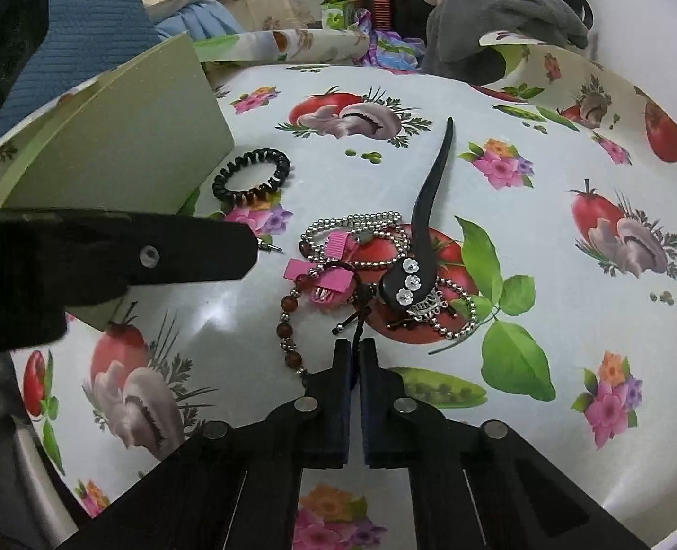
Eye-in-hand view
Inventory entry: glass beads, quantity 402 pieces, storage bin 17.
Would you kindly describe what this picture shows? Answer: A black gripper reaches towards a small pile of beaded jewellery and hair accessories on a surface with a colourful printed covering.
Can you estimate how far the spot at (559,274) is from the pink hair clip near (332,274) in cm? Answer: about 13.2 centimeters
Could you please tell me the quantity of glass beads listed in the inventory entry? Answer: The listed quantity is 402 pieces.
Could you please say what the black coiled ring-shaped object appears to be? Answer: It appears to be a spiral hair tie.
How far is the pink hair clip near (332,274) from me, looking through this camera in cm? Answer: about 13.2 centimeters
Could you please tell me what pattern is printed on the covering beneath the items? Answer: It is printed with vegetables such as tomatoes and mushrooms, along with leaves and colourful flowers.
Tell me the distance between the black hair stick near (425,222) and the spot at (337,252). Answer in cm. Answer: about 5.0 centimeters
Range to the black hair stick near (425,222) in cm? Answer: about 14.5 centimeters
